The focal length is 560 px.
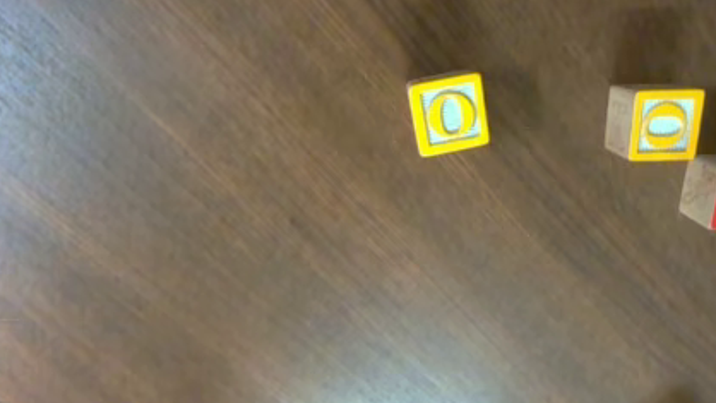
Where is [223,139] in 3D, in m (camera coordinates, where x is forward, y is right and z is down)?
(0.275, -0.063, -0.029)

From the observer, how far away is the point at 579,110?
0.851 feet

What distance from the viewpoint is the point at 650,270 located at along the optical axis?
0.278m

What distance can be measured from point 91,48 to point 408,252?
0.173 meters

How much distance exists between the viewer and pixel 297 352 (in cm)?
30.5

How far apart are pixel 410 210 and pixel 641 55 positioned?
0.429 ft

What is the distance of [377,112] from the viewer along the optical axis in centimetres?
26.7

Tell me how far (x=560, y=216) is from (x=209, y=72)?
0.597 ft

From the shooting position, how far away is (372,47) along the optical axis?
0.259 m

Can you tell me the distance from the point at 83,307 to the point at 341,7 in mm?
203

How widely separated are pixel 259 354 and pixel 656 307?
0.719 feet

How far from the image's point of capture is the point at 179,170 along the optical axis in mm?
281

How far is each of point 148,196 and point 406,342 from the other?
151 millimetres

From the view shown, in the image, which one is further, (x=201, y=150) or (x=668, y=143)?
(x=201, y=150)

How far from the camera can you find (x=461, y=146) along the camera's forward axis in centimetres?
23.7

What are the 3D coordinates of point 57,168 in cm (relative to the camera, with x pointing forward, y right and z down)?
(28.5, -14.3, -1.5)

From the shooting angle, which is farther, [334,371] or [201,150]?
[334,371]

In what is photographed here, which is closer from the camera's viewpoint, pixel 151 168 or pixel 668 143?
pixel 668 143

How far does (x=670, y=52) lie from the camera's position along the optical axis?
9.81 inches

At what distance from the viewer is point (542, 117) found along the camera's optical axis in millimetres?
262

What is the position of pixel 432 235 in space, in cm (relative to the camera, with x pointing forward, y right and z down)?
(28.2, 3.8, 1.8)

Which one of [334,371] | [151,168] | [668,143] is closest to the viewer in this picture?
[668,143]

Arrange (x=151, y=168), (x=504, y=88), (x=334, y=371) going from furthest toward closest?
(x=334, y=371), (x=151, y=168), (x=504, y=88)
